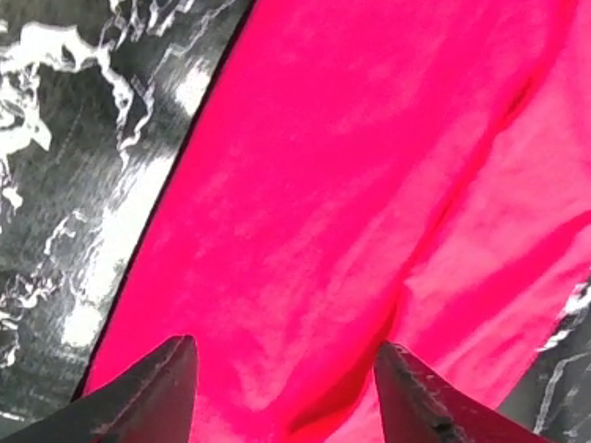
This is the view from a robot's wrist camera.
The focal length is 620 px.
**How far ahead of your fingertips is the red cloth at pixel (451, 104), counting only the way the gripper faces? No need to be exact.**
Approx. 15cm.

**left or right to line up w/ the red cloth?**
I'm going with right.

